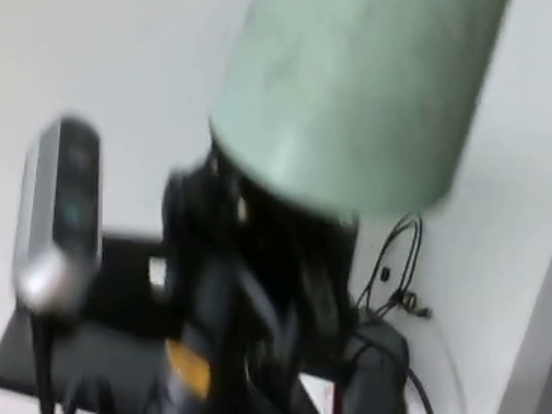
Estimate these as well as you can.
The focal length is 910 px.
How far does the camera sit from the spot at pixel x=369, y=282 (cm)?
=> 108.0cm
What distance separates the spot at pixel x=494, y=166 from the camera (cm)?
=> 88.4cm
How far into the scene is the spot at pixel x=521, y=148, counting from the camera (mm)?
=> 841mm
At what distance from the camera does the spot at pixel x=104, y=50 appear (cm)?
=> 126.7cm
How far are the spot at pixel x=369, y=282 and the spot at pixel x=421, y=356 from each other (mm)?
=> 168mm
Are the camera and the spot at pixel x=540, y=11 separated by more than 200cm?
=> No
